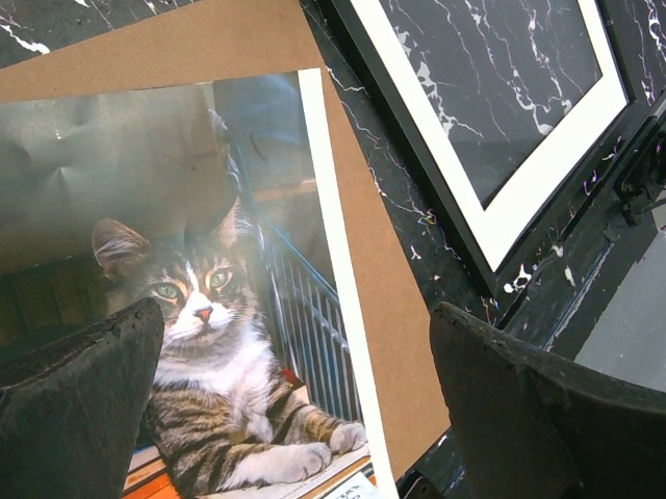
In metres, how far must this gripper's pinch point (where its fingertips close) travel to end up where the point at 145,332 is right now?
0.05

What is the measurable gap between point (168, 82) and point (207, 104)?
1.06 inches

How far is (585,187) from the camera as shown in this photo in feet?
1.74

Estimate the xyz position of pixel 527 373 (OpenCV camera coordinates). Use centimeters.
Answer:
(3.7, 2.4, 8.9)

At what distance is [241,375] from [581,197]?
433mm

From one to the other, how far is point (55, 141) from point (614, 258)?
60.4 centimetres

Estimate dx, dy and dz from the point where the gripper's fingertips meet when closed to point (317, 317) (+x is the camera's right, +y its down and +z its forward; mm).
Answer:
(1, 32, 192)

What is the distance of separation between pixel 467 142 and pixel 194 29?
257mm

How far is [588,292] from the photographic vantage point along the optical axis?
0.55 metres

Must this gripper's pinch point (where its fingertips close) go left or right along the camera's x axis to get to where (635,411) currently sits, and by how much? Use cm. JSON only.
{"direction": "right", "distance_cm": 5.3}

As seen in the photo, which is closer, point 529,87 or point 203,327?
point 203,327

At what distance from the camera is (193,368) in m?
0.29

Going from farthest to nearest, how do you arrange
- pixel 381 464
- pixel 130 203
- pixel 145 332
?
pixel 381 464, pixel 130 203, pixel 145 332

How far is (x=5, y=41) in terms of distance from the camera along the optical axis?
226 millimetres

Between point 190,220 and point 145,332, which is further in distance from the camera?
point 190,220

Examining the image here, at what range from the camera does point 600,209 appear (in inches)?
21.82

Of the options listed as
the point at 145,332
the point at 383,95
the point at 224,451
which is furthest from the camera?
the point at 383,95

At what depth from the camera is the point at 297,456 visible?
0.34m

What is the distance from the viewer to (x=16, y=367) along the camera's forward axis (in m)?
0.08

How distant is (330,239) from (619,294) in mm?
437

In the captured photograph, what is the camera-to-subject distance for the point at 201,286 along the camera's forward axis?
290 millimetres

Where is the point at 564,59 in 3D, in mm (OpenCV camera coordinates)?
(245, -202, 493)

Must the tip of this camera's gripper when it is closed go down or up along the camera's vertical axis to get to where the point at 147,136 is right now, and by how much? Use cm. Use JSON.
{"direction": "up", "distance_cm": 8.8}

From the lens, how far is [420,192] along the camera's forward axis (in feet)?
1.29

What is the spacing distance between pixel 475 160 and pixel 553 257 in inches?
6.45

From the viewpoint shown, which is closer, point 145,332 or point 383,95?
point 145,332

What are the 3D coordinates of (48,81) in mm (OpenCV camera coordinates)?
(-158, -93, 237)
